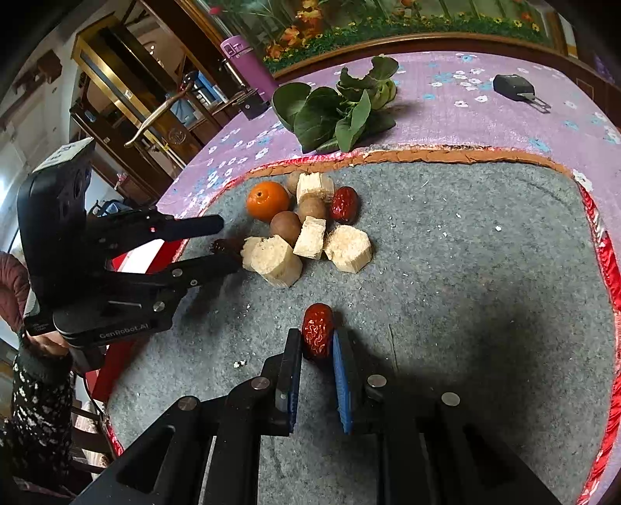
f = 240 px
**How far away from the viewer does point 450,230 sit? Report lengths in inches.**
4.9 in.

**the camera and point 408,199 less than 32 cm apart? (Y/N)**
Y.

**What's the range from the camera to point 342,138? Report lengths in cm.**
20.4 cm.

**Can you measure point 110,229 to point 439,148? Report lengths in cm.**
25.9 cm.

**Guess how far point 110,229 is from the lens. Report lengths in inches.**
5.0 in.

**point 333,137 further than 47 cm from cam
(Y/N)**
N.

